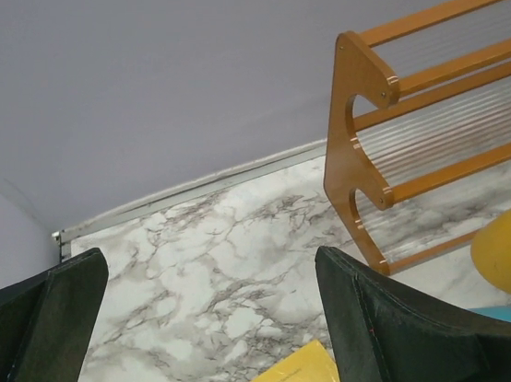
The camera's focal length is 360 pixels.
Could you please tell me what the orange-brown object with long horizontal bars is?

It is a rack that looks like it is made of wood.

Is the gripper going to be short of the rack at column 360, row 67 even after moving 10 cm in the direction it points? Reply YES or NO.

YES

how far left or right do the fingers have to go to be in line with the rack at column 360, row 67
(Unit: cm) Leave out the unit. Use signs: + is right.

14.7

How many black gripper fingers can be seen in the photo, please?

There are two black gripper fingers in view.

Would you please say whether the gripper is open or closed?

The gripper is open.

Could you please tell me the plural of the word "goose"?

It is "geese".

